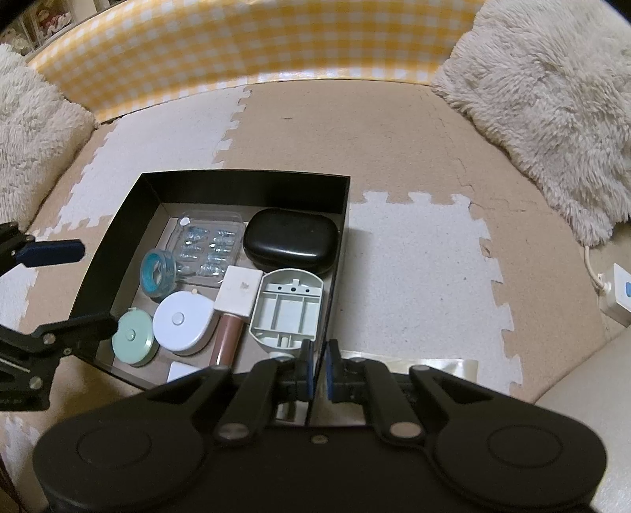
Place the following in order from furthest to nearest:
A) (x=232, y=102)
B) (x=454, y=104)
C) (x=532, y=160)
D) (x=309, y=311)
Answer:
(x=232, y=102) → (x=454, y=104) → (x=532, y=160) → (x=309, y=311)

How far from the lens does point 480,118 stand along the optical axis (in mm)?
319

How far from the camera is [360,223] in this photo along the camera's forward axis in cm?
27.1

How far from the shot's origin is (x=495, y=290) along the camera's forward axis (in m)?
0.23

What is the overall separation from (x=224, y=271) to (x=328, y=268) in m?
0.09

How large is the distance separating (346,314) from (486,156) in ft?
0.93

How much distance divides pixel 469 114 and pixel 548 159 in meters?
0.15

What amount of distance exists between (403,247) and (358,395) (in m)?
0.19

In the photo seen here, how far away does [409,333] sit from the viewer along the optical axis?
22.0 centimetres

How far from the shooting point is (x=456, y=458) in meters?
0.04

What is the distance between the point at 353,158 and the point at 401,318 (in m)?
0.19

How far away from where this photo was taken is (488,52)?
25.9 cm

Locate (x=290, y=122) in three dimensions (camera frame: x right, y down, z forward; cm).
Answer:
(-4.3, -20.2, 35.8)

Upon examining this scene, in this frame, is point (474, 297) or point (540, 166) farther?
point (540, 166)

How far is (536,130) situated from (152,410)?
404mm

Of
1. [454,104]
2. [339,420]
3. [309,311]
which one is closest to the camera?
[339,420]

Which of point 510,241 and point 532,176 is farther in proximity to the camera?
point 532,176

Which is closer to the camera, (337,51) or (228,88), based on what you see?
(337,51)

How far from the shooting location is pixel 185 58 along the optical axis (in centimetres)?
35.8

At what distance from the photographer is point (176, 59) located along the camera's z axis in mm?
356

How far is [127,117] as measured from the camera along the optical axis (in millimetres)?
431

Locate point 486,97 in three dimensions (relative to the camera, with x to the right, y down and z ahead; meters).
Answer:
(0.219, -0.234, 0.294)

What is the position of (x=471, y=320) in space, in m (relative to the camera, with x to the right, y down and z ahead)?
(0.126, 0.040, 0.222)
